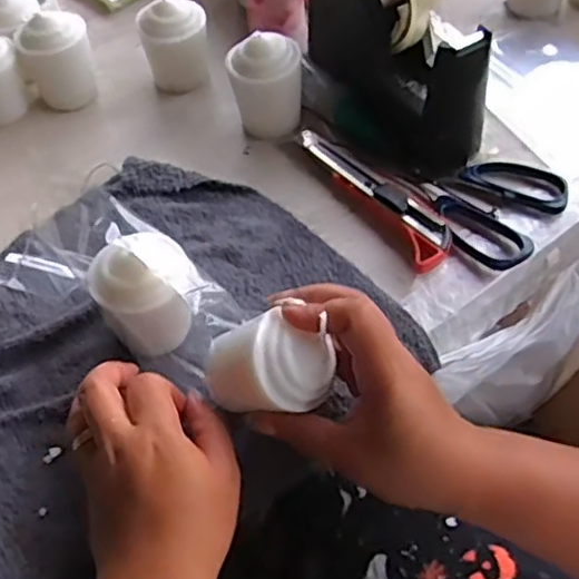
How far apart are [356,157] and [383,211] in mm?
71

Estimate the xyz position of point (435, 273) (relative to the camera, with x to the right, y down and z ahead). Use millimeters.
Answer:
(97, -11, 484)

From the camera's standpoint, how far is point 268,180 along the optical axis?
0.552 m

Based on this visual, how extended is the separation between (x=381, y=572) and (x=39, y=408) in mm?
263

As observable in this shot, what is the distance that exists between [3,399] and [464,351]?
295mm

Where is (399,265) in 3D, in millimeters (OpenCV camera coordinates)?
(74, -17, 491)

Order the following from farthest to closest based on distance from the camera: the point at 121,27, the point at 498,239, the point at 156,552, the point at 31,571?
the point at 121,27, the point at 498,239, the point at 31,571, the point at 156,552

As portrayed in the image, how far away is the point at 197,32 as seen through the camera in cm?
59.6

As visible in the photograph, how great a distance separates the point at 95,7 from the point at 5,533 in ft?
1.665

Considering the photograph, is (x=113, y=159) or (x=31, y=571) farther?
(x=113, y=159)

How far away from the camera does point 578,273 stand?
61.0cm

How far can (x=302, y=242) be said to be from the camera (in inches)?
19.89

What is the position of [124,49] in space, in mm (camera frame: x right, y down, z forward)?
(-151, -219, 654)

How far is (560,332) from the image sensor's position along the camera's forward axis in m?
0.558

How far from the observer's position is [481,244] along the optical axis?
0.489 metres

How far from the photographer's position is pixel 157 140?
1.917 feet

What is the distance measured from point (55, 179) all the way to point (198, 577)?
336mm

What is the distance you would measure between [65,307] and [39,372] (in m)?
0.051

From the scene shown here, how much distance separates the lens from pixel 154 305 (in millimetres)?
412

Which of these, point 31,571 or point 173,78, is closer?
point 31,571

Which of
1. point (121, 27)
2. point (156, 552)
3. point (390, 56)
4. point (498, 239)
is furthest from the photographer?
point (121, 27)

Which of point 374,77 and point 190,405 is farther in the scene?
point 374,77

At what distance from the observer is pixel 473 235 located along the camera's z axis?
49.3cm
